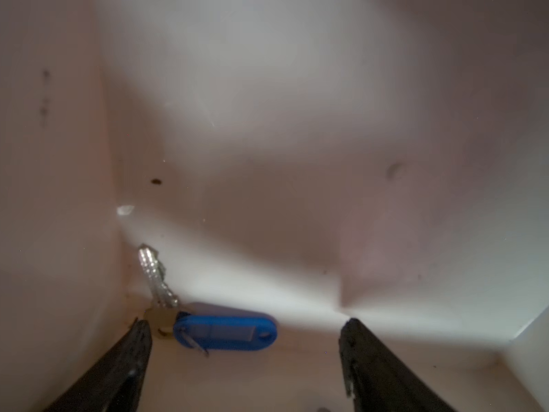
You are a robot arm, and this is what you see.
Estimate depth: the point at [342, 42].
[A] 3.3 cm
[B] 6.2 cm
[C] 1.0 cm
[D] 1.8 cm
B
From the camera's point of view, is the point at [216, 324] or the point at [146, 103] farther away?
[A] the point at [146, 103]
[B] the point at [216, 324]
B
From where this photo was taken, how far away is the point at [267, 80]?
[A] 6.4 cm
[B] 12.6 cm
A
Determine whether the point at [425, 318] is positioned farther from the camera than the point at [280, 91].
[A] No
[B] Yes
B
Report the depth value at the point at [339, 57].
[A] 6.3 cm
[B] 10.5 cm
A
